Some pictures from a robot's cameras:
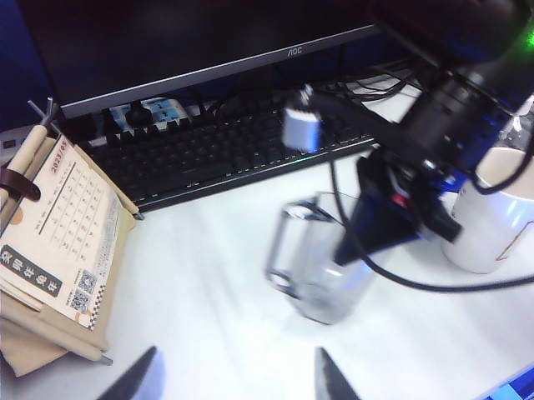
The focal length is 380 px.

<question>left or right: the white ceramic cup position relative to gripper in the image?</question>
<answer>Right.</answer>
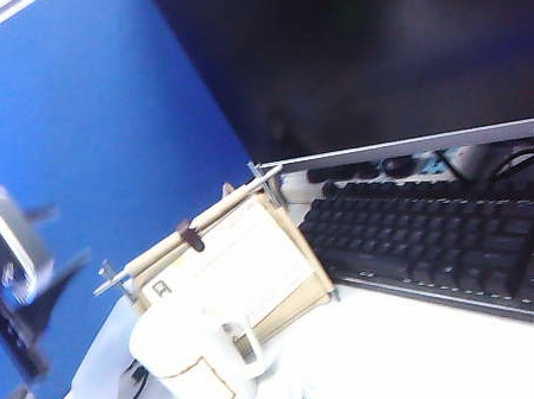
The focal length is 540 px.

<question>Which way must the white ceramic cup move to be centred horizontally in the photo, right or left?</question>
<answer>Right.</answer>
